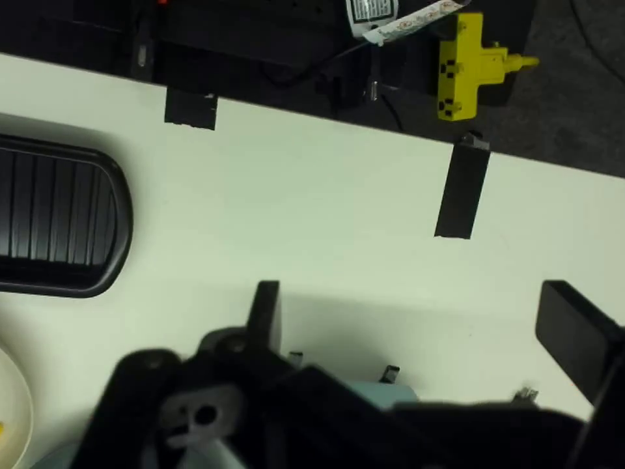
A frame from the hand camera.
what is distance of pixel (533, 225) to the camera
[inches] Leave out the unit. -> 23.7
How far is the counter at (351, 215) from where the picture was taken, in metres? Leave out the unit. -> 0.546
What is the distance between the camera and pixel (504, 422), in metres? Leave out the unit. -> 0.092
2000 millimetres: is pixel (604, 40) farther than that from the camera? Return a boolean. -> false
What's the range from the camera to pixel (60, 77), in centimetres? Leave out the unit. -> 44.6
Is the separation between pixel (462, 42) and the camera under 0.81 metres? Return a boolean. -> true
